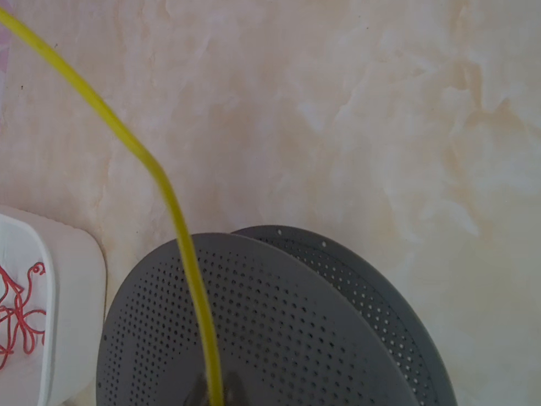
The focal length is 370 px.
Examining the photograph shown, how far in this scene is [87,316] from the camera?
304mm

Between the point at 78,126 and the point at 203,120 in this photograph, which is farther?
the point at 78,126

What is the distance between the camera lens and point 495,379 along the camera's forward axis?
0.197 metres

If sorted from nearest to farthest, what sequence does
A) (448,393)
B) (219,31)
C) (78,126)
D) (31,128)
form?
1. (448,393)
2. (219,31)
3. (78,126)
4. (31,128)

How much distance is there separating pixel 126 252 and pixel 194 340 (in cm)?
15.2

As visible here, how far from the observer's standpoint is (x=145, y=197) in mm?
305

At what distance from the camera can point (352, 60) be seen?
22.4 cm

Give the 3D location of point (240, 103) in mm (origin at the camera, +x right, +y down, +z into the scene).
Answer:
(-23, -67, 260)

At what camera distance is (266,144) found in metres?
0.251

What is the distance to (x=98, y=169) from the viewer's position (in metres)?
0.335

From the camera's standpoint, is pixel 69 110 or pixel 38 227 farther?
pixel 69 110

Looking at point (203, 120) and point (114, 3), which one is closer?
point (203, 120)

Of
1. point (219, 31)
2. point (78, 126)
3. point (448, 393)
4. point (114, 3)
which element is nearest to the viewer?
point (448, 393)

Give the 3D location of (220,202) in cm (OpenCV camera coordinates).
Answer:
(-3.9, 0.0, 26.9)

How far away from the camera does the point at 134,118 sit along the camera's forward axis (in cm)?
31.1

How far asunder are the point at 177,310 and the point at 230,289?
0.039 metres

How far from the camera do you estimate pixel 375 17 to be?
0.218 m

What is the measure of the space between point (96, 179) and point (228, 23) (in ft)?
0.609

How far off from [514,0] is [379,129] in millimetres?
79

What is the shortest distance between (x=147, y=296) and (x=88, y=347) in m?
0.147

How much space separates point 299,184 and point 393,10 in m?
0.106

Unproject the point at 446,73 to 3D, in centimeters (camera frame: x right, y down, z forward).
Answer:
(8.8, -6.2, 20.3)

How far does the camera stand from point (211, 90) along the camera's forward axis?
0.891 ft
